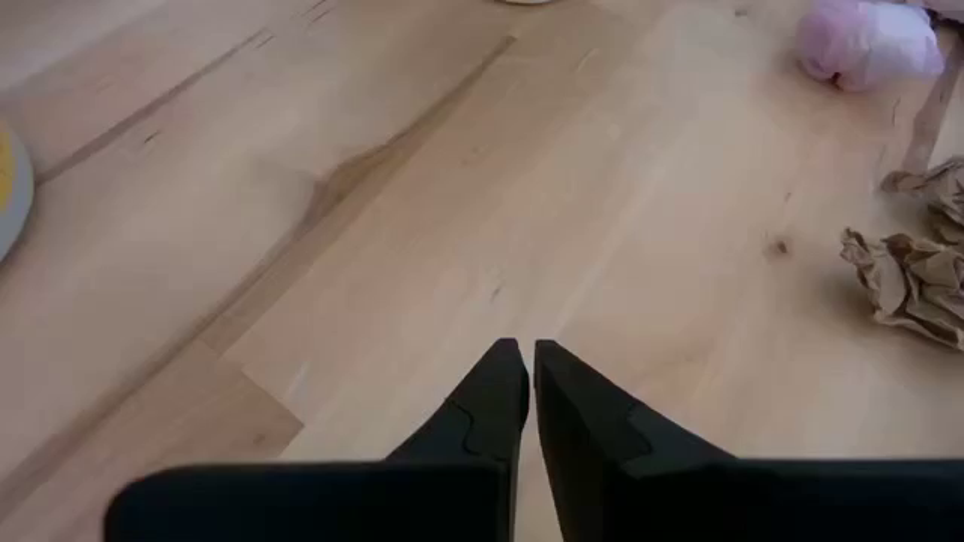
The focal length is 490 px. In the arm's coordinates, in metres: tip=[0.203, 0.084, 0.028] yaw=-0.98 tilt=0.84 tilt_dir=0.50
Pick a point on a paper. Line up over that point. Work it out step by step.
Paper: pixel (909, 268)
Going straight down, the gripper lands at: (506, 404)
Error right in the picture ≈ 0.130 m
Error up in the picture ≈ 0.042 m
Picture right, in the arm's axes = (cos(yaw), sin(yaw)) = (cos(-0.98), sin(-0.98)) = (0.557, -0.830)
Picture up, in the arm's axes = (-sin(yaw), cos(yaw)) = (0.830, 0.557)
Move = error right × picture right + error up × picture up = 0.130 × (0.557, -0.830) + 0.042 × (0.830, 0.557) = (0.107, -0.085) m
Target = tip + move = (0.203, 0.084) + (0.107, -0.085) = (0.310, -0.001) m
Distance to move = √(0.107² + (-0.085)²) = 0.137 m
Lined up before the move (within 0.02 m)? 0.137 ≥ 0.02, so no
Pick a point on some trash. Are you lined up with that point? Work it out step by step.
Trash: pixel (865, 39)
Going straight down, the gripper lands at: (506, 404)
Error right in the picture ≈ 0.148 m
Error up in the picture ≈ 0.145 m
Picture right, in the arm's axes = (cos(yaw), sin(yaw)) = (cos(-0.98), sin(-0.98)) = (0.557, -0.830)
Picture up, in the arm's axes = (-sin(yaw), cos(yaw)) = (0.830, 0.557)
Move = error right × picture right + error up × picture up = 0.148 × (0.557, -0.830) + 0.145 × (0.830, 0.557) = (0.203, -0.042) m
Target = tip + move = (0.203, 0.084) + (0.203, -0.042) = (0.406, 0.042) m
Distance to move = √(0.203² + (-0.042)²) = 0.207 m
Lined up (within 0.02 m)? 0.207 ≥ 0.02, so no
